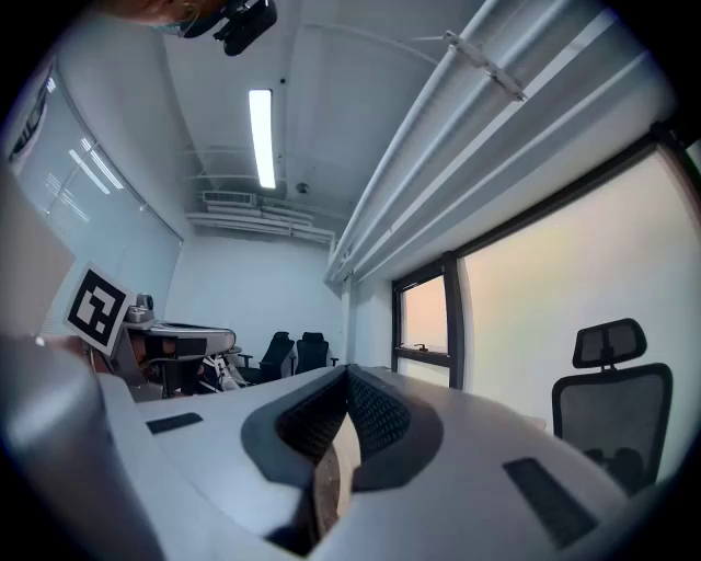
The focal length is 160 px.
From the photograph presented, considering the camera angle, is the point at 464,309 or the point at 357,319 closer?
the point at 464,309

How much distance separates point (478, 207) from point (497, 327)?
2.412ft

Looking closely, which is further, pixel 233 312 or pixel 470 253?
pixel 233 312

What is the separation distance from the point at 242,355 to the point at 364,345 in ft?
5.734

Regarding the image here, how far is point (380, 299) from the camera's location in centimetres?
199.8

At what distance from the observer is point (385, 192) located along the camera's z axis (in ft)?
3.269

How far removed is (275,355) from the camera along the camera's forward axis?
85.56 inches

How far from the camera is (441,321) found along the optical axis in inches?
52.87

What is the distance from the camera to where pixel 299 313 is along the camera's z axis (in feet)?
8.702

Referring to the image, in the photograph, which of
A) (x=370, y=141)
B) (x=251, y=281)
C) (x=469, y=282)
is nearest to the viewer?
(x=469, y=282)

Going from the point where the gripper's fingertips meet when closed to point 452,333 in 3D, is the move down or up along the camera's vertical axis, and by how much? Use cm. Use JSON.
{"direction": "down", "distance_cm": 30.7}

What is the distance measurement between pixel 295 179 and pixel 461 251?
2352mm

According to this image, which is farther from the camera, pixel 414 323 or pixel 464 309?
pixel 414 323

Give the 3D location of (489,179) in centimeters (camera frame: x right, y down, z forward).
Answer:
(73.4, -56.3, 63.6)

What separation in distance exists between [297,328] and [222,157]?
2780 millimetres

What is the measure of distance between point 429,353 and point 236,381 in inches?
72.90

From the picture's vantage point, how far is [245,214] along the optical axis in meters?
2.280

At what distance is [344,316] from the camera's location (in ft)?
8.133

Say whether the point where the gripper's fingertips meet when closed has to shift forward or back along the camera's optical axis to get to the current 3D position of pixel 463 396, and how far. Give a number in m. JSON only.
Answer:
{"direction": "back", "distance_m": 0.047}

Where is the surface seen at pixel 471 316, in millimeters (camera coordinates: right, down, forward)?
(883, 225, 1044)

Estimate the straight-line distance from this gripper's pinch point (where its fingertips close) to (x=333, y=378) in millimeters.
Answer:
13

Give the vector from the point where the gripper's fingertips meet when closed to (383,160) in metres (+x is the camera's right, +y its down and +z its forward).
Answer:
(0.195, -0.753, 0.686)

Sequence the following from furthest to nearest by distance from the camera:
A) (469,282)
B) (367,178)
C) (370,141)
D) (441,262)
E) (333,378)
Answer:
(367,178)
(370,141)
(441,262)
(469,282)
(333,378)

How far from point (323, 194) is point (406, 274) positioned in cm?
182.4

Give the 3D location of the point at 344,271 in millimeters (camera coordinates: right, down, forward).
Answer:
(-85, -202, 2372)

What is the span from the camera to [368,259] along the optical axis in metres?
2.024

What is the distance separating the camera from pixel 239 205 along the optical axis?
219.7cm
